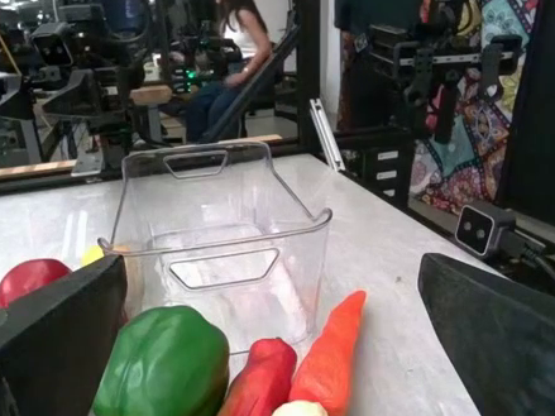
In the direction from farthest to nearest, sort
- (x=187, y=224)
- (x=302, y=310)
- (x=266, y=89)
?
(x=266, y=89)
(x=187, y=224)
(x=302, y=310)

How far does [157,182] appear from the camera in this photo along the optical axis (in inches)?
20.51

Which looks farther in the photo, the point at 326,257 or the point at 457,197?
the point at 457,197

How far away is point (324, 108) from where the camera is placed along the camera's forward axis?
0.798 meters

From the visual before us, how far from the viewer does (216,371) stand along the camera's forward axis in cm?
25.0

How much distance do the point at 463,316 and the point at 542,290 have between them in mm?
376

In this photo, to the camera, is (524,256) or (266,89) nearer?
(524,256)

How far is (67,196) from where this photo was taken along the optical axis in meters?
0.636

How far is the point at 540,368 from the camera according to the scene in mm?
75

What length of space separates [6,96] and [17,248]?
192 millimetres

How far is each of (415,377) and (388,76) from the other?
687mm

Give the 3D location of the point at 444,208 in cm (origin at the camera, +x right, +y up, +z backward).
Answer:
(124.0, 0.1, -321.2)

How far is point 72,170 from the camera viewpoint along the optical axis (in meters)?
0.728

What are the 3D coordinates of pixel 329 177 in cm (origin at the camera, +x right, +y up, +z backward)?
(8.4, 5.1, -69.8)

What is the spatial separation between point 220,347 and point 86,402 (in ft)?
0.600

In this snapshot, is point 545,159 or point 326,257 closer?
point 326,257

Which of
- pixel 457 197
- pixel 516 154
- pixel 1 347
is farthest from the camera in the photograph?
pixel 457 197

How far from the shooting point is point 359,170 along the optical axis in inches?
35.31

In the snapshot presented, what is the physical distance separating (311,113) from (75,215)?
0.463 metres

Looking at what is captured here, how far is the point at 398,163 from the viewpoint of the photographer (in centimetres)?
93.2

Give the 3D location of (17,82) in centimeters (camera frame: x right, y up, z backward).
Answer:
(-33.9, 16.3, -49.5)

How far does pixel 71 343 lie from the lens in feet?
0.248

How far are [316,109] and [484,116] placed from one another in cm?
227.8
